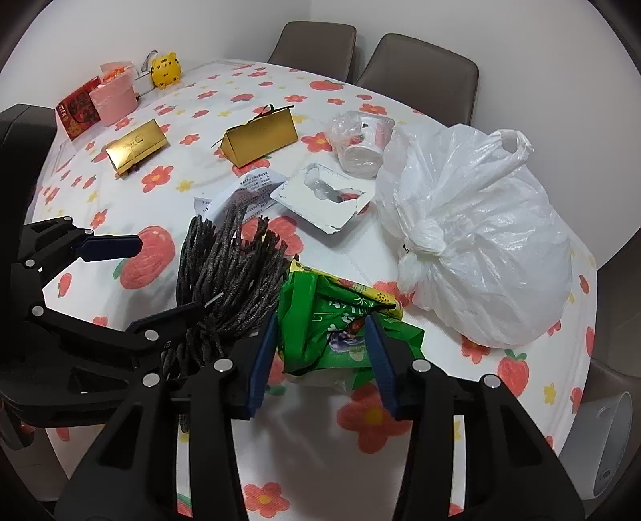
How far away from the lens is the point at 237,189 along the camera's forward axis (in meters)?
0.207

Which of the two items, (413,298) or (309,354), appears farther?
(413,298)

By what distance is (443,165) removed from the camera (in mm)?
138

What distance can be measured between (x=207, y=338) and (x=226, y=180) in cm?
19.3

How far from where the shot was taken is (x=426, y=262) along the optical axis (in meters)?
0.145

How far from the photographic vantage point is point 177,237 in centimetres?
22.4

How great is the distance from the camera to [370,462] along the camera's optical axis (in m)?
0.128

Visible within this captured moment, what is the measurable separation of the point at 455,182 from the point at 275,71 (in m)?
0.650

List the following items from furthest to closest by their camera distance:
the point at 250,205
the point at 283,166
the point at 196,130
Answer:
the point at 196,130 → the point at 283,166 → the point at 250,205

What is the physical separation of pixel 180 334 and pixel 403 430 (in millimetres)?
163

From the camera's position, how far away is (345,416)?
0.148 meters

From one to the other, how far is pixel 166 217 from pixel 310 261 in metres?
0.173

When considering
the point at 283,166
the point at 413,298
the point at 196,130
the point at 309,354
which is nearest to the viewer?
the point at 309,354

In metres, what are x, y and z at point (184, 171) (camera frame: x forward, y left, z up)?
(0.281, 0.181, 0.115)

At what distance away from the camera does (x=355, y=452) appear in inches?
5.23

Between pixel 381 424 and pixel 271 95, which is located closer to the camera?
pixel 381 424

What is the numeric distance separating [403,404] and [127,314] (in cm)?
23.5

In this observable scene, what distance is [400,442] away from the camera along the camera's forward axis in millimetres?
136

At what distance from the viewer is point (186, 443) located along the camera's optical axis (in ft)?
0.411

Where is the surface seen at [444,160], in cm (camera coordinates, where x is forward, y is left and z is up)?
(13.8, -8.2, 6.3)

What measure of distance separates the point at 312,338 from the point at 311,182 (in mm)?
159

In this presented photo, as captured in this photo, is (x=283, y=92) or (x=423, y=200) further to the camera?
(x=283, y=92)

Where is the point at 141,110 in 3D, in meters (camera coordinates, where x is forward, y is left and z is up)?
(0.441, 0.478, 0.395)
